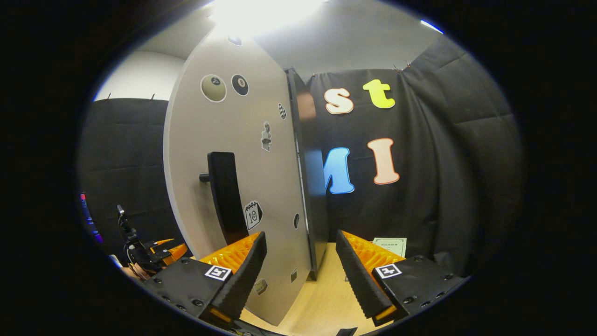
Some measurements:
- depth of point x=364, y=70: 29.5 inches
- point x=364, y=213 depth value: 29.5 inches
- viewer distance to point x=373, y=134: 29.2 inches
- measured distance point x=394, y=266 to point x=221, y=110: 8.9 inches
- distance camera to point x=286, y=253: 10.1 inches
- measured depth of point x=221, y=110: 5.7 inches
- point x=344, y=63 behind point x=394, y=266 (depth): 29.0 inches
